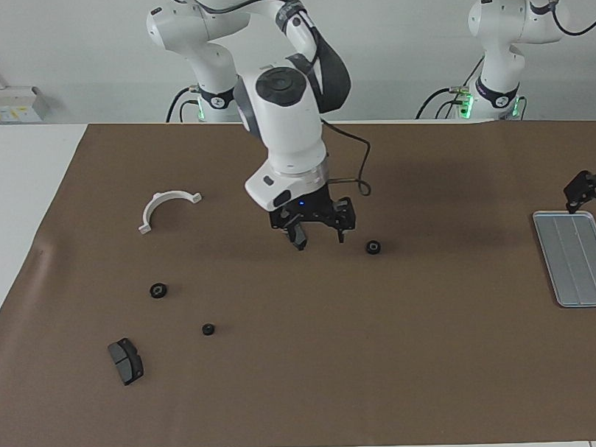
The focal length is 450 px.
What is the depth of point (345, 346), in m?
0.88
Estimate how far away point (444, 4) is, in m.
1.65
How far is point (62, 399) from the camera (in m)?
0.81
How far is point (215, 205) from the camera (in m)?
1.07
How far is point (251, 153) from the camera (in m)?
1.17
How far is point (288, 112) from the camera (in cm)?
59.2
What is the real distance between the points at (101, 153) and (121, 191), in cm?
15.2
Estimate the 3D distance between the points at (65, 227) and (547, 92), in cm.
188.0
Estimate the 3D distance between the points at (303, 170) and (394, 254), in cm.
40.2
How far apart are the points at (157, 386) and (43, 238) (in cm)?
45.6
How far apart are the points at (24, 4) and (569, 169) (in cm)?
186.1
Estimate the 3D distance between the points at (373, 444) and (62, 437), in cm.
53.4
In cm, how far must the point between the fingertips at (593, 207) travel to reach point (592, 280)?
23.6
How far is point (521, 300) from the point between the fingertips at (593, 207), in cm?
24.9
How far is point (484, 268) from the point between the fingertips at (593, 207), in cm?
26.5
